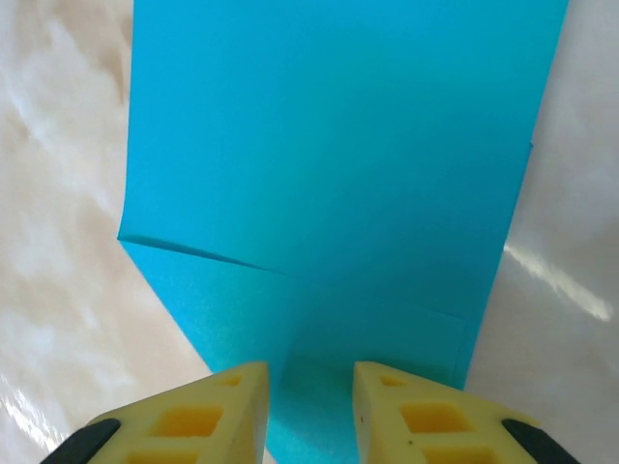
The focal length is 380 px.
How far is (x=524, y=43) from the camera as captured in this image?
7.1cm

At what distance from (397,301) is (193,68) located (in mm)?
71

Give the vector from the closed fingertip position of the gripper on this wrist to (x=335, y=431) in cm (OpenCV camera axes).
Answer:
(0.6, 1.5, 0.4)

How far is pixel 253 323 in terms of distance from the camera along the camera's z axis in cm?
9.7

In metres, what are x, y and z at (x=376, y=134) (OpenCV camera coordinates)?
(0.014, -0.021, 0.079)

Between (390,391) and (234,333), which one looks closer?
(390,391)

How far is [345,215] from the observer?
0.278 ft

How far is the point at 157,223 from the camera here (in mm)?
98

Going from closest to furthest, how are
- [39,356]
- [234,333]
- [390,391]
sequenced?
[390,391], [234,333], [39,356]

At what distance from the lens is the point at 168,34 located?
3.43 inches

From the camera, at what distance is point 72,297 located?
0.380ft

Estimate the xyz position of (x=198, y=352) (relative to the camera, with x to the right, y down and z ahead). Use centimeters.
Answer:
(-3.0, 3.2, 10.4)

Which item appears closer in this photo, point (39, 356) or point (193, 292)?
point (193, 292)

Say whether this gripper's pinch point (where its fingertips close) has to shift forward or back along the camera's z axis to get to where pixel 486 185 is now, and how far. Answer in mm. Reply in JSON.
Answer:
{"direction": "back", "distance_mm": 17}

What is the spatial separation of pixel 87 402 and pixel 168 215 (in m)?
0.075

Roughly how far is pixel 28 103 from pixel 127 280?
57mm

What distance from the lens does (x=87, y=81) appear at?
0.328 feet

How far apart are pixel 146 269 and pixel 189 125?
40 millimetres

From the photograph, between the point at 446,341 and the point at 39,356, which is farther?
the point at 39,356

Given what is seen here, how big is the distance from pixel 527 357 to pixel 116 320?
11.1 centimetres

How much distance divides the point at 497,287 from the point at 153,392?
0.101 m

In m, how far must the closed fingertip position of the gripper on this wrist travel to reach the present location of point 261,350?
0.015

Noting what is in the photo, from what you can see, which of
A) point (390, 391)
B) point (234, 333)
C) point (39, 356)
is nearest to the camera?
point (390, 391)

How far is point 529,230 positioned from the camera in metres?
0.080

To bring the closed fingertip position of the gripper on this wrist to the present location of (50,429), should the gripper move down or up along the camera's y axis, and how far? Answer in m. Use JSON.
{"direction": "down", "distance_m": 0.032}

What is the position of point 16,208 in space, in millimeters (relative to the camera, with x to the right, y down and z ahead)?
(-89, -8, 114)

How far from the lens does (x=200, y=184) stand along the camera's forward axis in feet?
0.305
